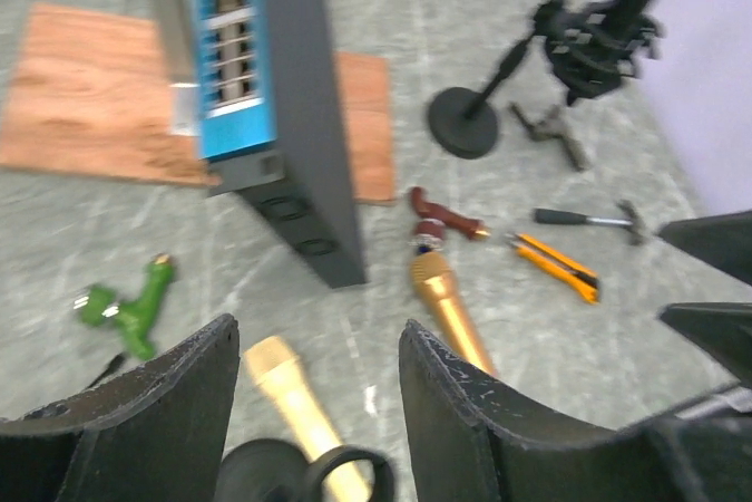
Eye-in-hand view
### Whether the black tripod stand at x=595, y=37 is to the gripper's right. Return a boolean.
True

### From the fingertips, how far forward (along the gripper axis) is the black tripod stand at x=595, y=37?
Roughly 352 mm ahead of the tips.

